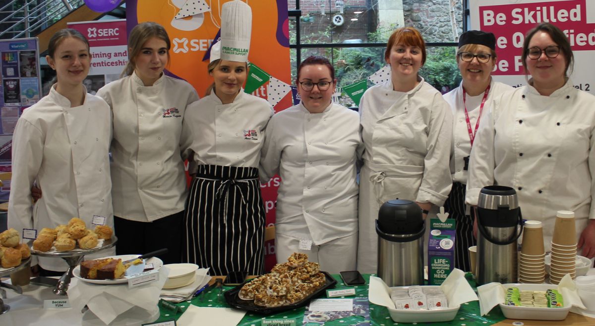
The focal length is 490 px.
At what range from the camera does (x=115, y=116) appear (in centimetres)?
256

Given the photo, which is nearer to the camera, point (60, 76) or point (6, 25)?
point (60, 76)

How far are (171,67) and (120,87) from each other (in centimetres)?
73

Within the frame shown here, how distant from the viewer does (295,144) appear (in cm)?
255

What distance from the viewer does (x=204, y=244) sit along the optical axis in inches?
101

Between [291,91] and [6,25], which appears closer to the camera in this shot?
[291,91]

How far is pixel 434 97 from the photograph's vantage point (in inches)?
99.7

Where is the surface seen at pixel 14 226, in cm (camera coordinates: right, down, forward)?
(-129, 29, 224)

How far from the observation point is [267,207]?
3461 millimetres

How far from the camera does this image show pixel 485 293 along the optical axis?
1.59m

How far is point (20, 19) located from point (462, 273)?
255 inches

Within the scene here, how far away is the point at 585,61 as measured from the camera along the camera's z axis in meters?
3.43

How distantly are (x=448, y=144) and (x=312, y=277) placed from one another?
115cm

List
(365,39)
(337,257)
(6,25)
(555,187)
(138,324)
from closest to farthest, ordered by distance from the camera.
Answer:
1. (138,324)
2. (555,187)
3. (337,257)
4. (365,39)
5. (6,25)

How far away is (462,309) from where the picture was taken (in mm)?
1570

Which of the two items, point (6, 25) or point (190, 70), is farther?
point (6, 25)

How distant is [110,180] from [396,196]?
4.79 ft

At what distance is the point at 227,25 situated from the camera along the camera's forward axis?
2.65m

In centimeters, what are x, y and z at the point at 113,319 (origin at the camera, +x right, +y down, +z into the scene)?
(-56, 47, 149)

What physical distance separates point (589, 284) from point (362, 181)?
1.26 meters

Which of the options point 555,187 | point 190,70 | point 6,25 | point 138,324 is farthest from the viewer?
point 6,25

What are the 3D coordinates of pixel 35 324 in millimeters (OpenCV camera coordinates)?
(-831, 513, 1563)

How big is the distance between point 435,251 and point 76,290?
46.7 inches
